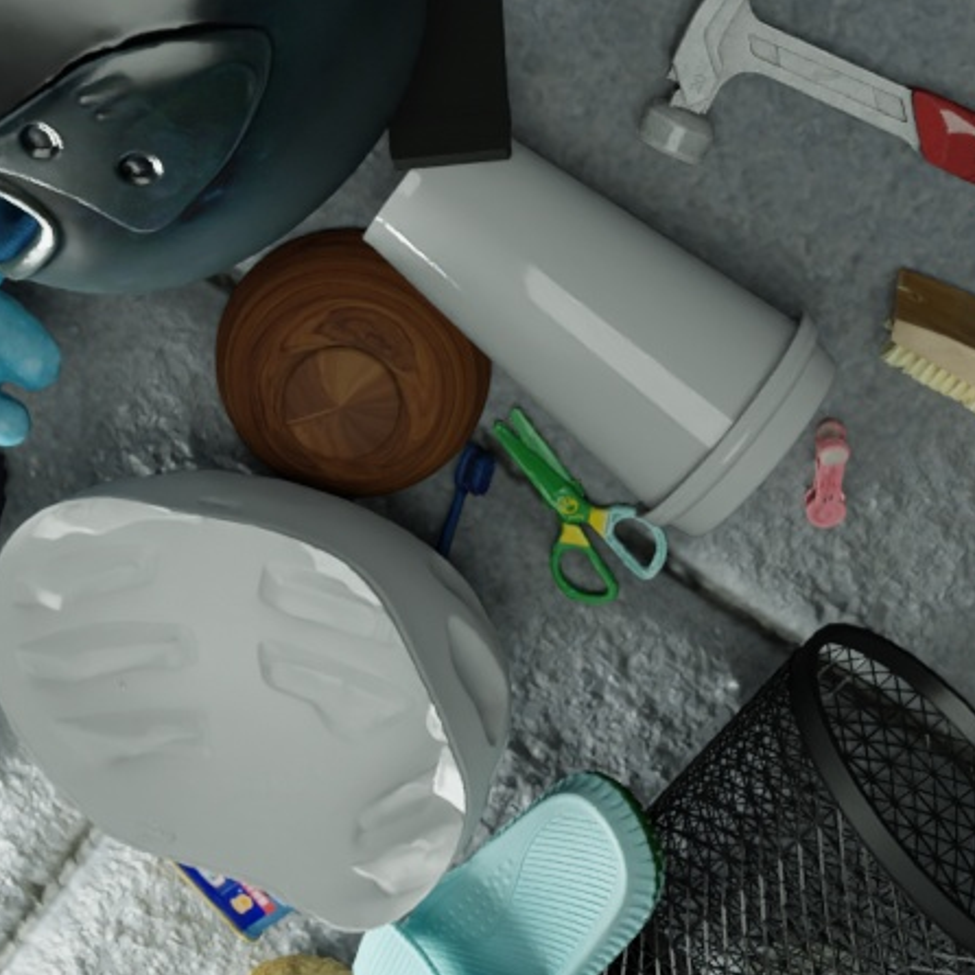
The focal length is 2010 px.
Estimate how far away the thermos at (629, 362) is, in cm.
99.3
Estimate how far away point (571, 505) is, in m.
1.082
